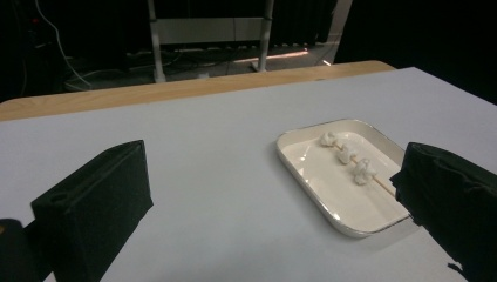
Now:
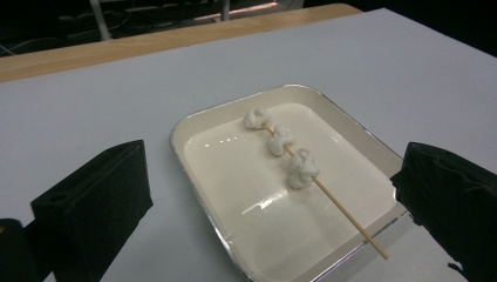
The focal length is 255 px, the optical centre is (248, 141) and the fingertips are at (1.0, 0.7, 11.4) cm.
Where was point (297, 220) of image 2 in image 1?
[363, 203]
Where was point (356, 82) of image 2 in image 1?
[396, 122]
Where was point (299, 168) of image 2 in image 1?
[363, 170]
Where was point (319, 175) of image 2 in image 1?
[377, 175]
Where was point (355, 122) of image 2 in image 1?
[398, 147]
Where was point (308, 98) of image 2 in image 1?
[362, 129]
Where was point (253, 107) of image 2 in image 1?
[327, 131]
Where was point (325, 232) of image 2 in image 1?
[381, 211]
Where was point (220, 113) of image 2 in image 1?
[304, 133]
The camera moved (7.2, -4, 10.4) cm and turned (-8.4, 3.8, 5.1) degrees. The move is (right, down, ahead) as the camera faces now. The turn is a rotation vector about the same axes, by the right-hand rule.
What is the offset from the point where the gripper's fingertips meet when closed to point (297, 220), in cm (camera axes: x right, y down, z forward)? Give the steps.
Same point in image 1: (363, 203)
Lens distortion: small
Corrected for the turn = (363, 203) rotated by (8.4, -3.8, -5.1) degrees = (344, 154)
Parallax in y = 154 − 220 = -66 px
Pixels from centre = 154 − 141 = 13 px
Depth = (focal length × move down − pixels from centre × move ahead) / parallax = (255 × (-4) − 13 × 10.4) / (-66) = (-1020 − 135.2) / (-66) = -1155.2 / (-66) = 17.5 cm
Right of the camera = (x − centre x) × depth / focal length = (297 − 248) × 17.5 / 255 = 3.4 cm
Down from the camera = (y − centre y) × depth / focal length = (220 − 141) × 17.5 / 255 = 5.4 cm
From the fingertips = (right, down, depth) − fingertips = (3.4, 5.4, 17.5) − (1.0, 0.7, 11.4) = (2.4, 4.7, 6.1) cm
Between the fingers? no
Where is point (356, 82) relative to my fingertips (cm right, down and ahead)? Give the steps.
Same point in image 1: (396, 122)
Lens distortion: small
Corrected for the turn = (396, 122) rotated by (8.4, -3.8, -5.1) degrees = (374, 73)
Parallax in x = 374 − 356 = 18 px
Pixels from centre = 374 − 248 = 126 px
Depth = (focal length × move right − pixels from centre × move ahead) / parallax = (255 × 7.2 − 126 × 10.4) / 18 = (1836 − 1310.4) / 18 = 525.6 / 18 = 29.2 cm
Right of the camera = (x − centre x) × depth / focal length = (356 − 248) × 29.2 / 255 = 12.4 cm
Down from the camera = (y − centre y) × depth / focal length = (82 − 141) × 29.2 / 255 = -6.8 cm
From the fingertips = (right, down, depth) − fingertips = (12.4, -6.8, 29.2) − (1.0, 0.7, 11.4) = (11.4, -7.5, 17.8) cm
Between the fingers? no
